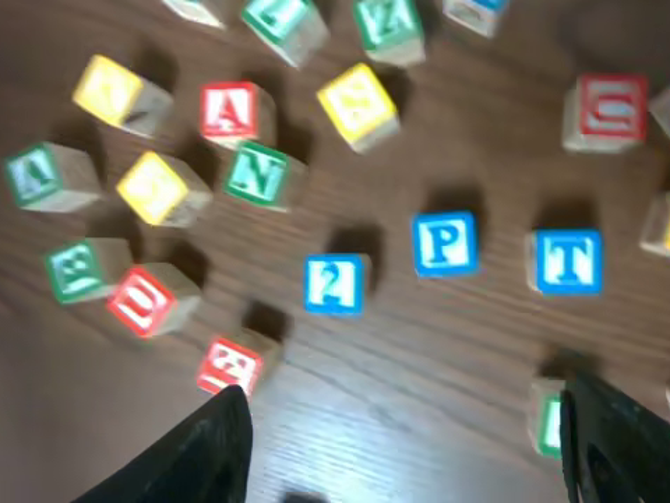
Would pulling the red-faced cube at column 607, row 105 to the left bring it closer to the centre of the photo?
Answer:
yes
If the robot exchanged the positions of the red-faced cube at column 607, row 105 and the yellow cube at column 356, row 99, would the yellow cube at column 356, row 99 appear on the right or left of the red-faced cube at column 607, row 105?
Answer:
right
